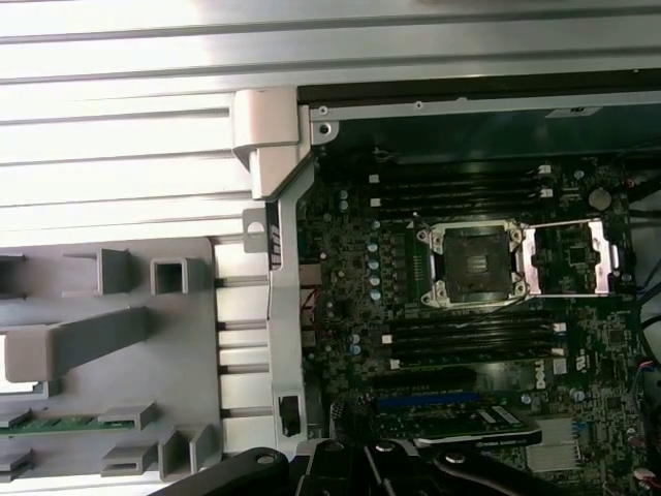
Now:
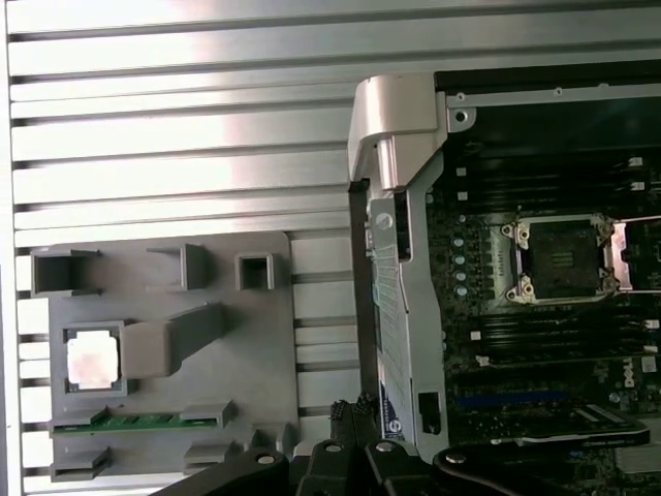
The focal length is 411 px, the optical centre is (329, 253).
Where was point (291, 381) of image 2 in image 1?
[213, 383]
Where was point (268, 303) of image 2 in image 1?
[190, 306]
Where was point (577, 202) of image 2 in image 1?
[491, 208]
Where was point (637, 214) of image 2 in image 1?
[549, 220]
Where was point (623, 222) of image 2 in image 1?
[533, 228]
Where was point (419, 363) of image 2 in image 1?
[279, 367]
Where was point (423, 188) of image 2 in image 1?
[295, 198]
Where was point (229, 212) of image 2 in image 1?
[159, 217]
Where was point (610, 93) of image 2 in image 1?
[470, 107]
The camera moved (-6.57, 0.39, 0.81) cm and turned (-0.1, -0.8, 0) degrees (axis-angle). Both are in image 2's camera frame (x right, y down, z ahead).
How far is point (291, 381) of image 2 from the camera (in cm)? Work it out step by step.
Same point in image 1: (213, 383)
Lens distortion: small
Without the rotation = (213, 383) rotated by (0.1, 0.8, 0) degrees = (219, 382)
Parallax in x = 219 - 291 = -72 px
Pixels from centre = 219 - 329 = -110 px
Depth = (focal length * move right - pixels from centre * move ahead) / parallax = (411 * (-6.57) - (-110) * 0.81) / (-72) = (-2700.27 - (-89.1)) / (-72) = -2611.17 / (-72) = 36.3 cm
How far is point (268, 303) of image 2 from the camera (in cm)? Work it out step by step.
Same point in image 1: (190, 306)
Lens distortion: small
Without the rotation = (190, 306) rotated by (0.1, 0.8, 0) degrees = (196, 305)
Parallax in x = 196 - 268 = -72 px
Pixels from centre = 196 - 329 = -133 px
Depth = (focal length * move right - pixels from centre * move ahead) / parallax = (411 * (-6.57) - (-133) * 0.81) / (-72) = (-2700.27 - (-107.73)) / (-72) = -2592.54 / (-72) = 36.0 cm
